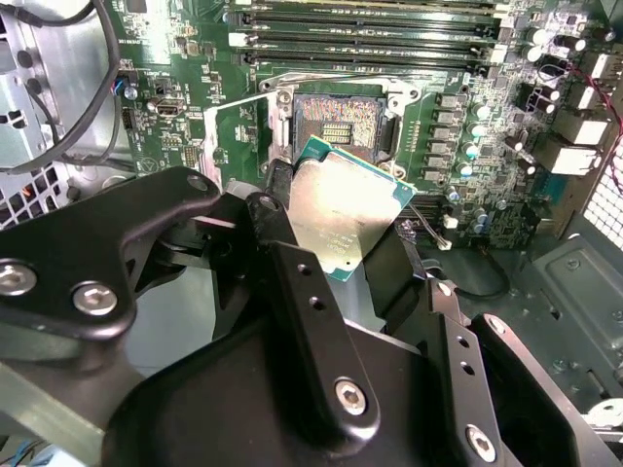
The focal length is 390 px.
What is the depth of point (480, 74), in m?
0.234
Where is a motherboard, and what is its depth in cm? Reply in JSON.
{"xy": [465, 97], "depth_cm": 24.7}
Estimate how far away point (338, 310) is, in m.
0.080
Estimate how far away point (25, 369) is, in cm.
5.9
